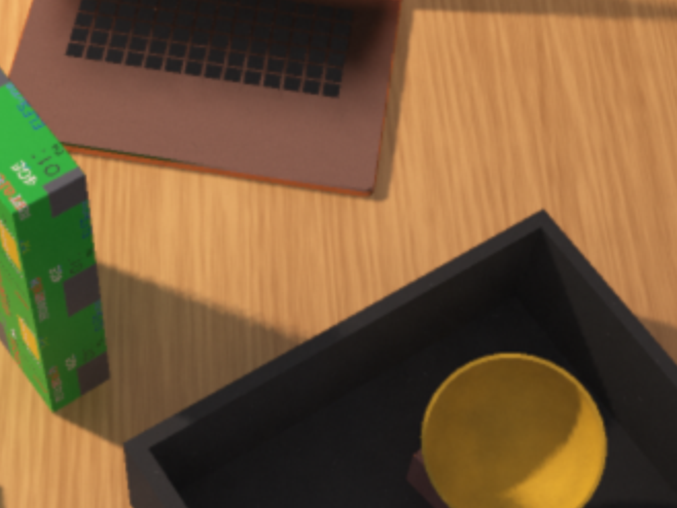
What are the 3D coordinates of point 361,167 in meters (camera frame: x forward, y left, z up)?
(1.358, -0.021, 0.080)

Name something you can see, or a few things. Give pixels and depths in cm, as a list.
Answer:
- bowl (513, 443): 115.6 cm

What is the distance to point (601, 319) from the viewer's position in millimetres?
1193

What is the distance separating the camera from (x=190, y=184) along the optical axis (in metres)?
1.35

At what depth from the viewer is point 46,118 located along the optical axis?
1.36m

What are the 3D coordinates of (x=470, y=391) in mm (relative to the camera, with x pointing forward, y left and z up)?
(1148, -104, -108)

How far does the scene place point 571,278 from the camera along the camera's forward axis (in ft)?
3.96

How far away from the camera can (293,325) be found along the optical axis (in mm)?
1279

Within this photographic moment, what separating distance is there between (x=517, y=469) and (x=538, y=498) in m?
0.03

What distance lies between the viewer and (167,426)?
1.09 metres

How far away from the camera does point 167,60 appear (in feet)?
4.60

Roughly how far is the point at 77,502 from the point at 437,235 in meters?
0.40

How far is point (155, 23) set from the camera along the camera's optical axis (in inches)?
56.17
